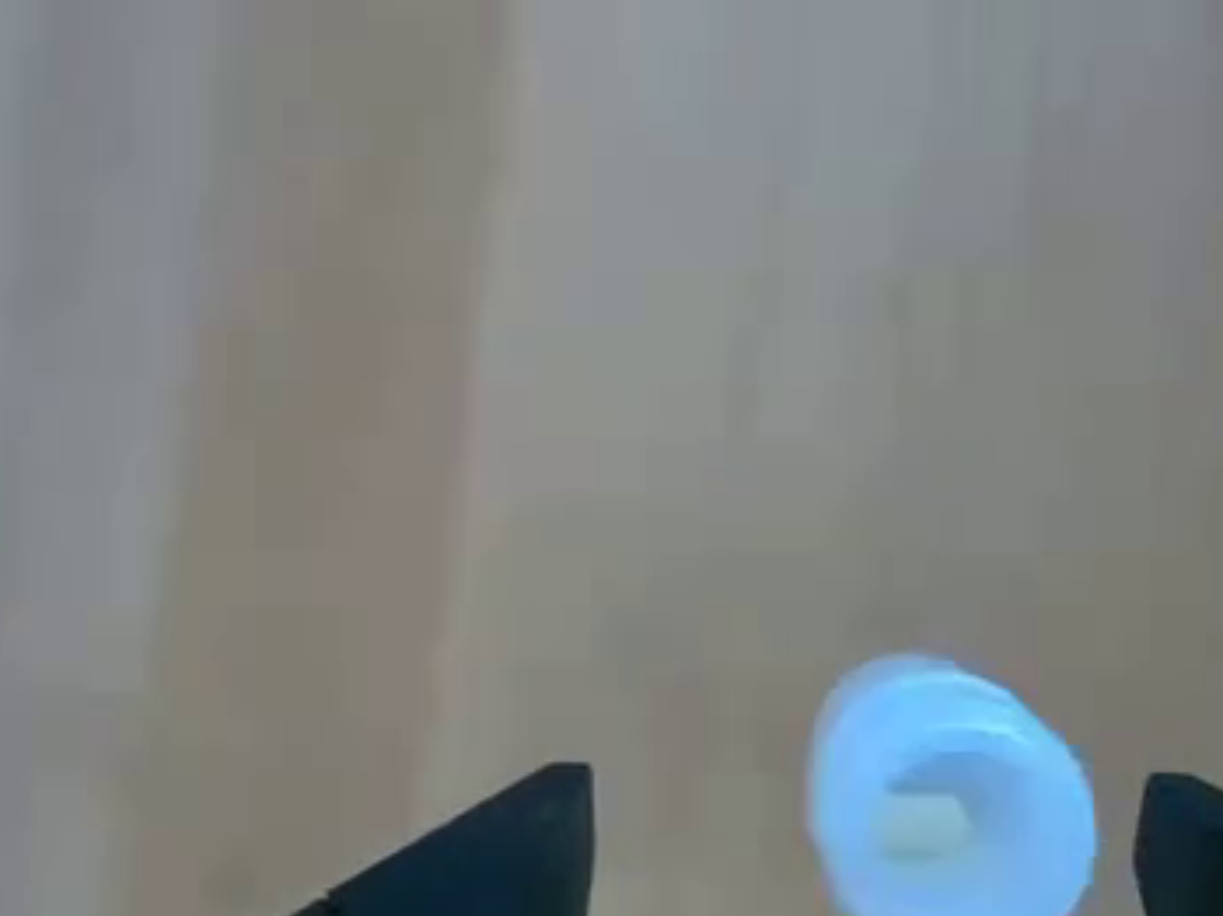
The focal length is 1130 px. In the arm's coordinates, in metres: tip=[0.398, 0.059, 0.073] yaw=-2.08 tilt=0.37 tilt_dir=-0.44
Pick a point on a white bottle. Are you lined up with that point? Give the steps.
White bottle: at (955, 840)
Where the gripper would land: (864, 803)
Error right in the image ≈ 0.009 m
Error up in the image ≈ -0.004 m
Image right, in the arm's axes = (cos(yaw), sin(yaw)) = (cos(-2.08), sin(-2.08)) = (-0.487, -0.873)
Image up, in the arm's axes = (-sin(yaw), cos(yaw)) = (0.873, -0.487)
Move = error right × image right + error up × image up = 0.009 × (-0.487, -0.873) + (-0.004) × (0.873, -0.487) = (-0.008, -0.006) m
New position = tip + move = (0.398, 0.059) + (-0.008, -0.006) = (0.390, 0.053) m
Length of the move = √((-0.008)² + (-0.006)²) = 0.010 m
Lined up (within 0.02 m)? 0.010 < 0.02, so yes
